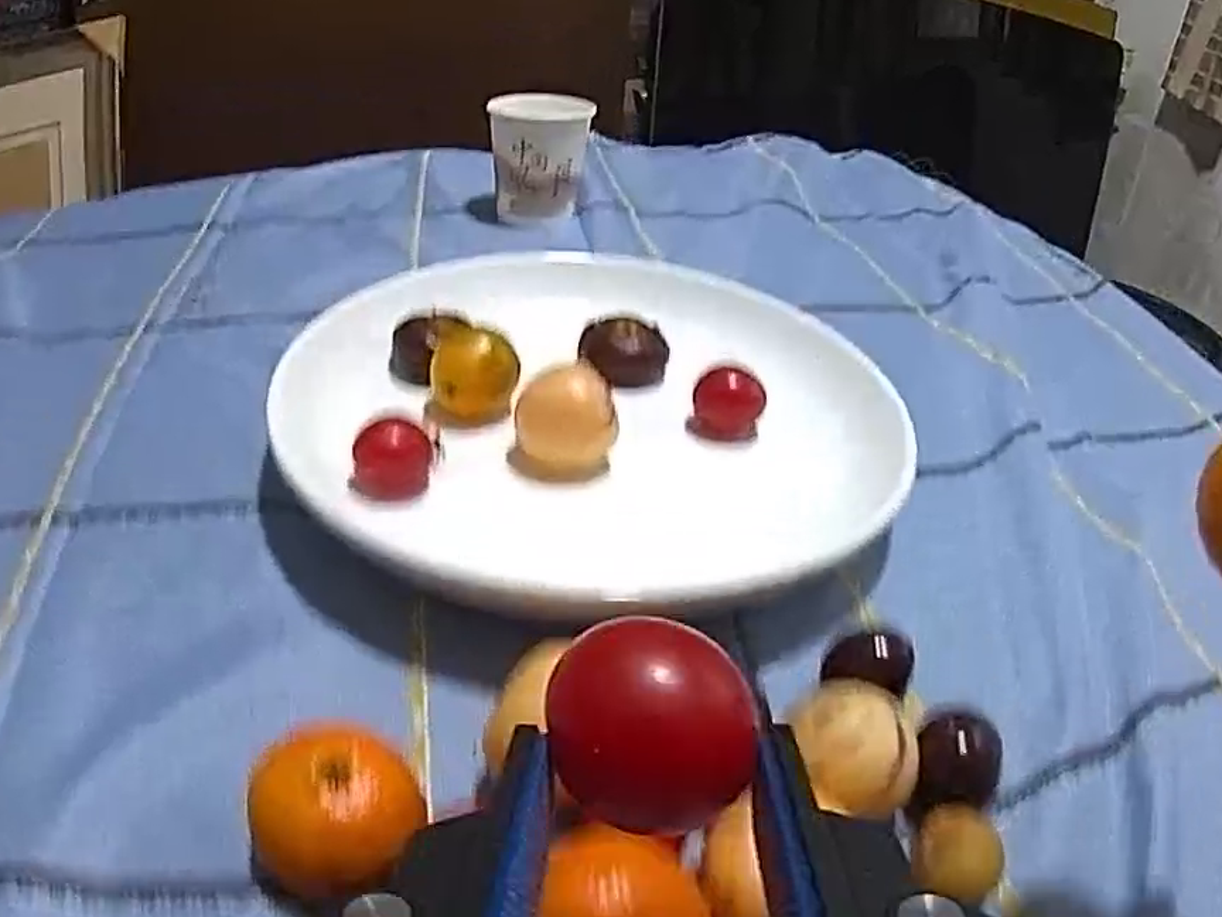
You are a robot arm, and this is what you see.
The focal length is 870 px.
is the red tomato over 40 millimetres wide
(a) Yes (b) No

(b) No

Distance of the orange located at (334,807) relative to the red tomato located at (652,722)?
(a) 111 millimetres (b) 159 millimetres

(a) 111 millimetres

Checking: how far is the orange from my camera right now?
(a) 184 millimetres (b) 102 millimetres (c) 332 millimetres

(a) 184 millimetres

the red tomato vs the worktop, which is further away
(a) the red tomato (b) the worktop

(b) the worktop

